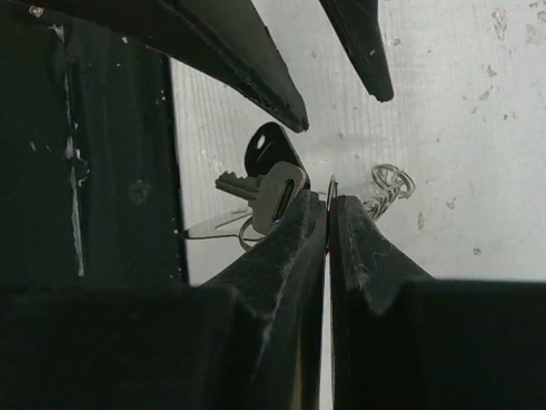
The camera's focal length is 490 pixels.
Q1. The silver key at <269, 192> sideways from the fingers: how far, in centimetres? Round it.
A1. 2 centimetres left, roughly.

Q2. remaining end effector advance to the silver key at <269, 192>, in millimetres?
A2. Looks like 7 millimetres.

